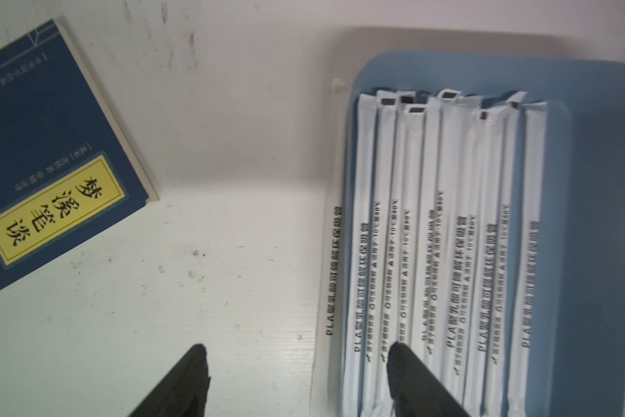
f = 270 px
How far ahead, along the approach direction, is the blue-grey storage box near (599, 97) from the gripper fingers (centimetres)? 14.2 cm
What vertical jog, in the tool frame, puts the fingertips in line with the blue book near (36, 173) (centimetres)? 2.6 cm up
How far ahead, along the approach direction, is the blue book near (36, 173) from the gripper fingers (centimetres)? 10.7 cm
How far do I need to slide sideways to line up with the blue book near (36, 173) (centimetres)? 18.2 cm left
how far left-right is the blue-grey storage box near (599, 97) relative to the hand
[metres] 0.211 m right
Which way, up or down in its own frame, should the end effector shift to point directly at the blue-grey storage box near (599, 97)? up
